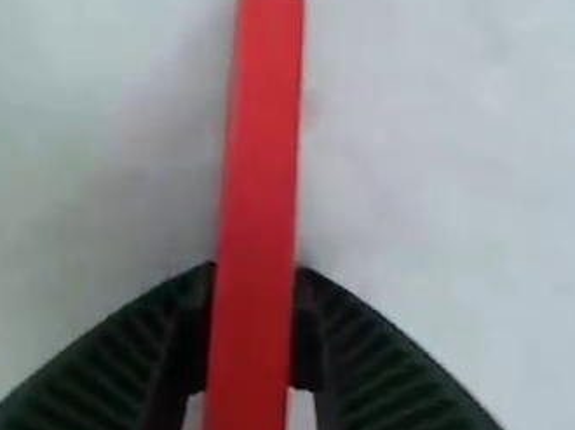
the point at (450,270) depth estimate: 0.113 m
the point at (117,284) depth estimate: 0.116 m
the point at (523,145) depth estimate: 0.102 m
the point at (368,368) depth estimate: 0.100 m
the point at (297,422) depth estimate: 0.130 m
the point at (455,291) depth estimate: 0.114 m
